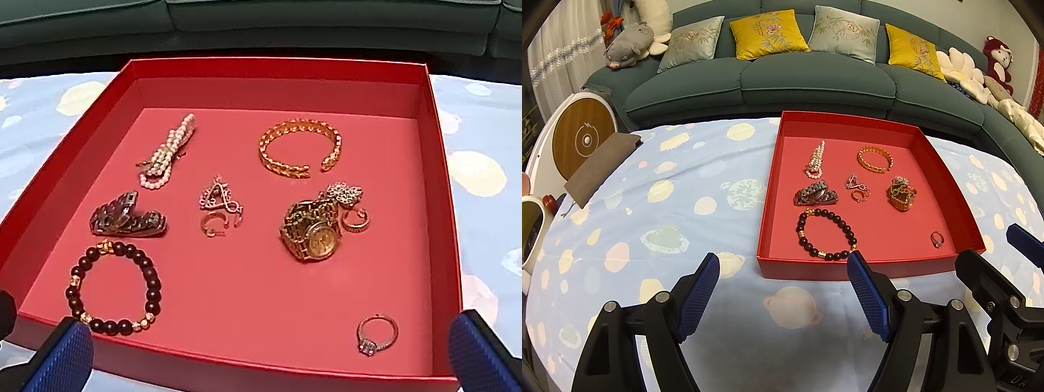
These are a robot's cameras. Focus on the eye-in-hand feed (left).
Q: gripper aperture needed for the silver watch @ column 127, row 217? Measure in m. Answer in JSON.
A: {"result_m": 0.03}
Q: What's the distance from my viewpoint to the gold watch @ column 315, row 234? Measure in m. Answer in JSON.
A: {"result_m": 0.24}
Q: If you stretched a string from the shallow red tray @ column 267, row 381 straight to the silver watch @ column 127, row 217, how long would it be? Measure in m. Answer in JSON.
A: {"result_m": 0.14}
Q: Depth to the silver watch @ column 127, row 217, please. Measure in m. Answer in JSON.
A: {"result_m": 0.26}
Q: Tell me the distance from the camera to the shallow red tray @ column 267, row 381. Measure in m. Answer in JSON.
A: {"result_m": 0.17}
